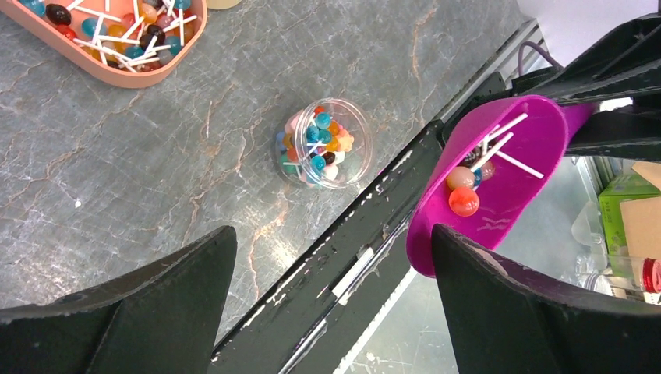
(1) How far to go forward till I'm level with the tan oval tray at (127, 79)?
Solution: 132 millimeters.
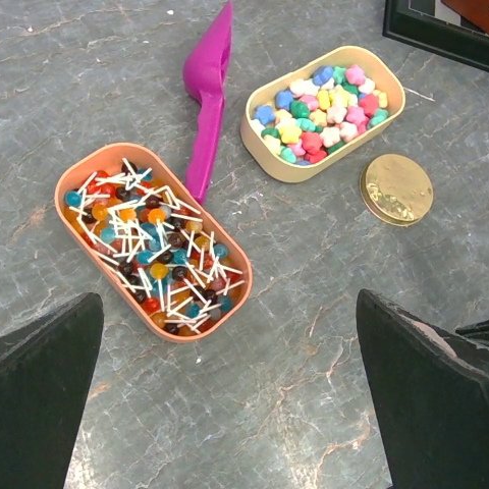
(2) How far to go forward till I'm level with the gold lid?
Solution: 282 millimeters.
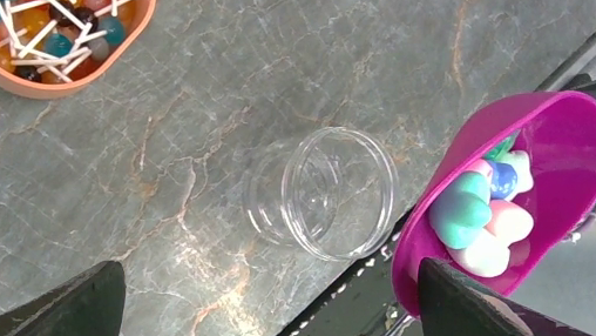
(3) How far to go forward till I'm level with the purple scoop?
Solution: 61 millimeters.
